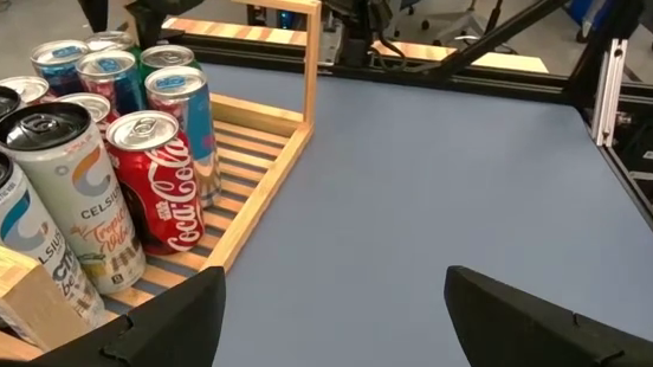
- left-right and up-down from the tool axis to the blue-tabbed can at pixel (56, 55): 9.6 in left, 3.0 in up
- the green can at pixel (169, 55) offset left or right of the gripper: 5.5 in left
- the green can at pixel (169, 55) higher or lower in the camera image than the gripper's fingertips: higher
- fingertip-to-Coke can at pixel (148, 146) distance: 9.0 in
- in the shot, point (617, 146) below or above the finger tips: above
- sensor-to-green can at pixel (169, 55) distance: 14.7 in
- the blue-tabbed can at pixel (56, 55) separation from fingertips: 15.3 in
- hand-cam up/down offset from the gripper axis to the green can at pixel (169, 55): 3.0 in up
